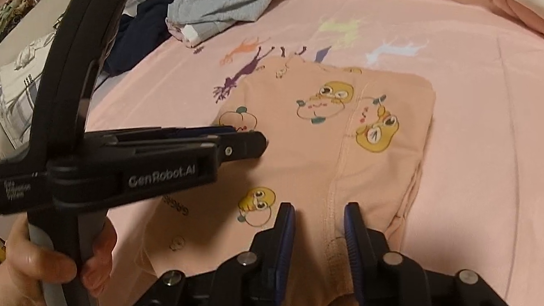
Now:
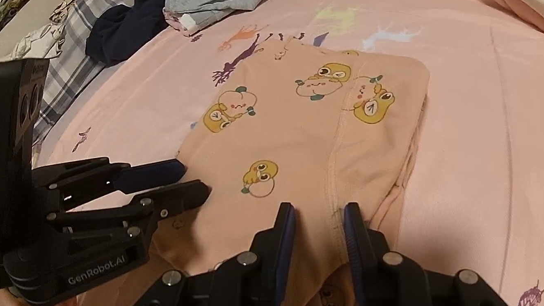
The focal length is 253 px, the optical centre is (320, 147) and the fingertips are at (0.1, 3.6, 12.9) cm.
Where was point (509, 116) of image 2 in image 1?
[517, 137]
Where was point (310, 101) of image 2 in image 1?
[311, 124]
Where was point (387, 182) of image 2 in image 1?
[389, 213]
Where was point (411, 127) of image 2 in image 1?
[415, 157]
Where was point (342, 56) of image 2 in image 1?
[344, 73]
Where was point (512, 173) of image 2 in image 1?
[519, 200]
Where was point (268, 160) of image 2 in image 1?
[266, 187]
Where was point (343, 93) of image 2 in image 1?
[345, 115]
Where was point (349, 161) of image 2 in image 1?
[350, 192]
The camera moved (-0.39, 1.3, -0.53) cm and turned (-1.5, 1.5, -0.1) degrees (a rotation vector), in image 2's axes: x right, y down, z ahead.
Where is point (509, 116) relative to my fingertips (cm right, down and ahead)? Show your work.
In image 1: (517, 137)
Lens distortion: too large to triangulate
Depth: about 16.7 cm
Right of the camera: about 15.9 cm
Down from the camera: about -2.6 cm
From the fingertips = (right, down, depth) - fingertips = (15.9, -2.6, 16.7) - (0.1, 3.6, 12.9) = (15.8, -6.2, 3.8) cm
Between the fingers? no
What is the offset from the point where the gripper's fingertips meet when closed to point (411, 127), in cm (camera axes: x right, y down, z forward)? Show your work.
In image 1: (415, 157)
Lens distortion: small
With the camera's turn undone = (415, 157) rotated by (1.5, -1.5, 0.1) degrees = (407, 150)
Shift in y = 150 - 127 = 23 px
Pixels from centre = 150 - 147 = 3 px
Depth = (focal length * move down - pixels from centre * move ahead) / shift = (253 * 1.3 - 3 * (-0.53)) / 23 = (328.9 - (-1.59)) / 23 = 330.49 / 23 = 14.4 cm
Right of the camera: about 5.4 cm
Down from the camera: about -1.2 cm
From the fingertips = (right, down, depth) - fingertips = (5.4, -1.2, 14.4) - (0.1, 3.6, 12.9) = (5.3, -4.8, 1.5) cm
Between the fingers? no
